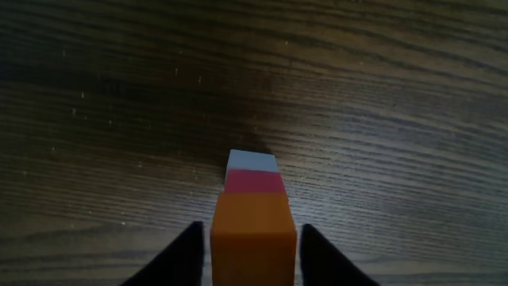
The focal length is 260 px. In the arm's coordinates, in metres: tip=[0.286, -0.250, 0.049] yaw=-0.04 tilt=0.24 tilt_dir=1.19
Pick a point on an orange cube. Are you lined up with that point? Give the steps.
Orange cube: pixel (252, 235)
Going straight down, the gripper lands at: (248, 238)
Gap right in the image ≈ 0.000 m
Gap up in the image ≈ 0.014 m
Image right, in the arm's axes = (cos(yaw), sin(yaw)) = (cos(-0.04), sin(-0.04)) = (0.999, -0.040)
Image up, in the arm's axes = (-sin(yaw), cos(yaw)) = (0.040, 0.999)
Move = gap right * image right + gap up * image up = 0.000 * (0.999, -0.040) + 0.014 * (0.040, 0.999) = (0.001, 0.014) m
New position = tip + move = (0.286, -0.250) + (0.001, 0.014) = (0.287, -0.236) m
Length of the move = sqrt(0.001^2 + 0.014^2) = 0.014 m
Lined up (within 0.02 m)? 0.014 < 0.02, so yes
